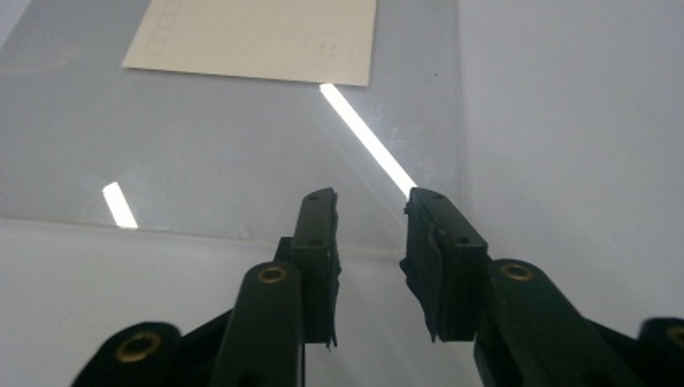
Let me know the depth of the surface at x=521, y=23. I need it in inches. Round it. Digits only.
8

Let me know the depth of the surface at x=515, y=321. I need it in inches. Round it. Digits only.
2

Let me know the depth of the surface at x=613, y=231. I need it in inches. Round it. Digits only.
6

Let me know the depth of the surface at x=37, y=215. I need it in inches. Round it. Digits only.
6

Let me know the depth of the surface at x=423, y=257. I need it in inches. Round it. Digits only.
3

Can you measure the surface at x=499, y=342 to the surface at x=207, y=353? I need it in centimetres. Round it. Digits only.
5

